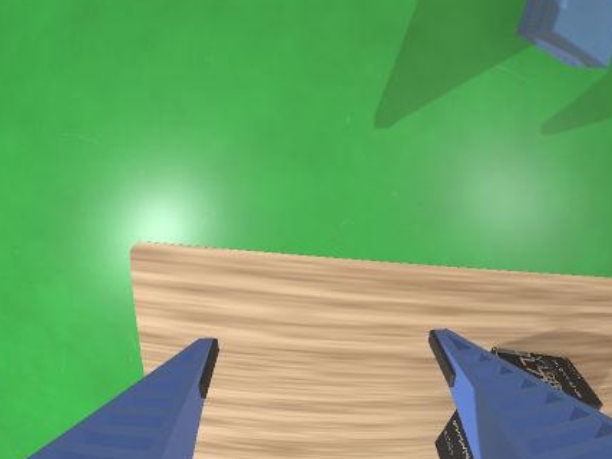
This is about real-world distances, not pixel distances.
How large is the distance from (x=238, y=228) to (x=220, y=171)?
0.116 ft

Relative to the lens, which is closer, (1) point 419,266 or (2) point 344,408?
(1) point 419,266

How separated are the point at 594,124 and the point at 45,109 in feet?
1.12

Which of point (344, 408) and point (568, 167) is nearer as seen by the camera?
point (568, 167)

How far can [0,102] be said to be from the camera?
0.21m

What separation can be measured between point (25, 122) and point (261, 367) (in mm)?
226

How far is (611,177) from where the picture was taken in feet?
0.76

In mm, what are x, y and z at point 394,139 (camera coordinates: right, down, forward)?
(49, -49, 224)

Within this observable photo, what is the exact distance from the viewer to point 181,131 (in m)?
0.22

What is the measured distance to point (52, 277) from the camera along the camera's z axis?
0.25 m

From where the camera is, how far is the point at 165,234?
243mm

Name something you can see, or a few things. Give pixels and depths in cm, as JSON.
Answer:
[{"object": "block", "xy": [572, 22], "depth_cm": 16.1}]

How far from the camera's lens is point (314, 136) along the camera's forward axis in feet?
0.73

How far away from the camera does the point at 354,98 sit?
0.22 m

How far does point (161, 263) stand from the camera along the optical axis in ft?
0.82

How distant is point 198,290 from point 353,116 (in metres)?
0.14

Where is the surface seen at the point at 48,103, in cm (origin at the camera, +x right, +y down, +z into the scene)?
(-15.5, -7.6, 21.1)
